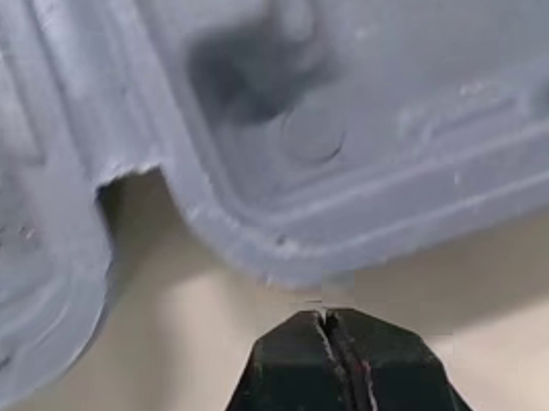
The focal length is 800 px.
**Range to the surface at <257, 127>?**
Roughly 0.104 meters

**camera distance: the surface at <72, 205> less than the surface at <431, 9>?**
Yes

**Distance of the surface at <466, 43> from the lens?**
Roughly 0.111 meters

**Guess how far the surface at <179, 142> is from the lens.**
Roughly 0.095 meters

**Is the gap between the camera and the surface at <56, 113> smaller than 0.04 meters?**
No

